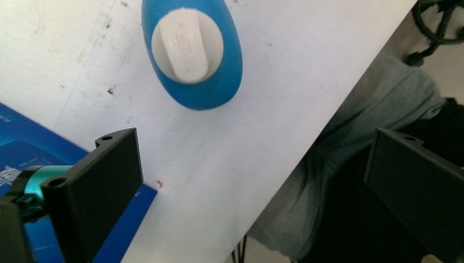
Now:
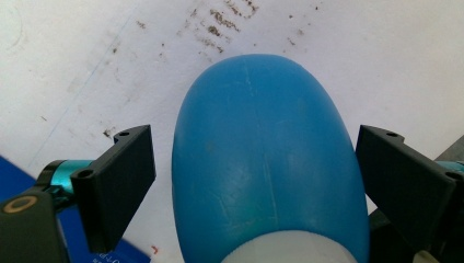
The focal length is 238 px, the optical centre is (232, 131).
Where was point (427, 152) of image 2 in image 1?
[355, 71]
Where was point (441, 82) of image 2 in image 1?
[351, 14]
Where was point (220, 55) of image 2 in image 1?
hidden
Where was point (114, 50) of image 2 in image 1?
[107, 26]
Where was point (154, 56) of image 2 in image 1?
[137, 26]
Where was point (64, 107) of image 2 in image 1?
[76, 76]
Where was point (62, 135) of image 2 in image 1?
[77, 97]
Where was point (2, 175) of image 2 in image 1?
[38, 132]
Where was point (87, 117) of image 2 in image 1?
[94, 81]
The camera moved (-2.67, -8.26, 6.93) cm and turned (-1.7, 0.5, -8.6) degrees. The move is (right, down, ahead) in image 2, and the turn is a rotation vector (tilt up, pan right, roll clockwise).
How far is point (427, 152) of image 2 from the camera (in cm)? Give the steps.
Same point in image 1: (355, 71)
Lens distortion: small
Corrected for the turn = (355, 71) rotated by (1.7, -0.5, 8.6) degrees = (361, 83)
Parallax in y = 83 - 152 = -69 px
Pixels from centre = 83 - 131 = -48 px
Depth = (focal length · move down - pixels from centre · move ahead) / parallax = (238 · (-8.26) - (-48) · 6.93) / (-69) = (-1965.88 - (-332.64)) / (-69) = -1633.24 / (-69) = 23.7 cm
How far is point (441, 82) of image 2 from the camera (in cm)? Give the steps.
Same point in image 1: (351, 14)
Lens distortion: small
Corrected for the turn = (351, 14) rotated by (1.7, -0.5, 8.6) degrees = (367, 25)
Parallax in x = 367 - 441 = -74 px
Pixels from centre = 367 - 232 = 135 px
Depth = (focal length · move right - pixels from centre · move ahead) / parallax = (238 · (-2.67) - 135 · 6.93) / (-74) = (-635.46 - 935.55) / (-74) = -1571.01 / (-74) = 21.2 cm
